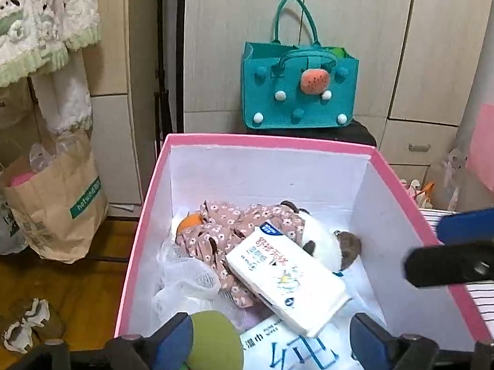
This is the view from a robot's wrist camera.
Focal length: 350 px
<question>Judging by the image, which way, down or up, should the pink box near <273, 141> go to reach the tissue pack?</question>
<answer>down</answer>
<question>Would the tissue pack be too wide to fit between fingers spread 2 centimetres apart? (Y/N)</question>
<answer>Y</answer>
